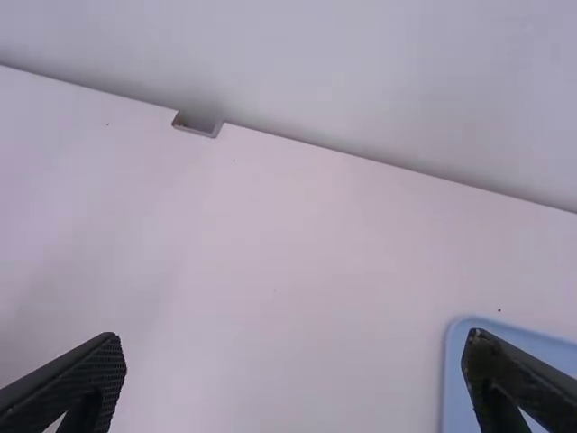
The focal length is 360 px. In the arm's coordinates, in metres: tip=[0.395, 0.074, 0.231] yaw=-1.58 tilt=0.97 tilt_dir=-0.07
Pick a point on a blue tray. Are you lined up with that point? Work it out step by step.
Blue tray: pixel (557, 352)
Going straight down, the gripper lands at: (269, 400)
Gap right in the picture ~ 0.305 m
Gap up in the picture ~ 0.044 m
Picture right, in the arm's axes = (cos(yaw), sin(yaw)) = (cos(-1.58), sin(-1.58)) = (-0.009, -1.000)
Picture up, in the arm's axes = (-sin(yaw), cos(yaw)) = (1.000, -0.009)
Move = gap right * picture right + gap up * picture up = 0.305 * (-0.009, -1.000) + 0.044 * (1.000, -0.009) = (0.041, -0.305) m
Target = tip + move = (0.395, 0.074) + (0.041, -0.305) = (0.436, -0.231) m
Length of the move = sqrt(0.041**2 + (-0.305)**2) = 0.308 m
Lined up (within 0.02 m)? 0.308 >= 0.02, so no
